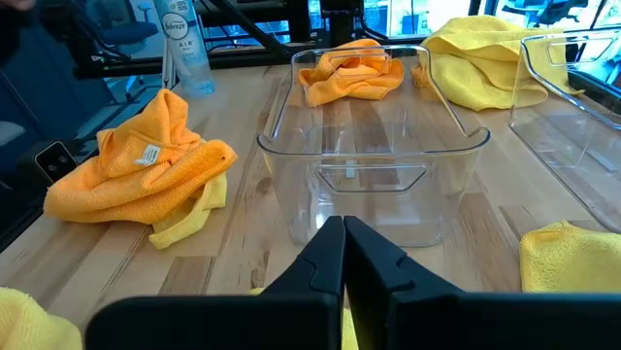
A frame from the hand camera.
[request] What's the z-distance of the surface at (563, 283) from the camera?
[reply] 22.6 cm.
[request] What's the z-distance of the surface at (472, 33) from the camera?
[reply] 52.8 cm.
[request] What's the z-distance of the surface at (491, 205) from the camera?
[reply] 30.9 cm.
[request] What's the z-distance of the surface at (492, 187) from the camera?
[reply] 33.2 cm.
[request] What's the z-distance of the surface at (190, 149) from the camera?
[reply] 34.5 cm.
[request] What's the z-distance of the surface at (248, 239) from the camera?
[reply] 29.8 cm.
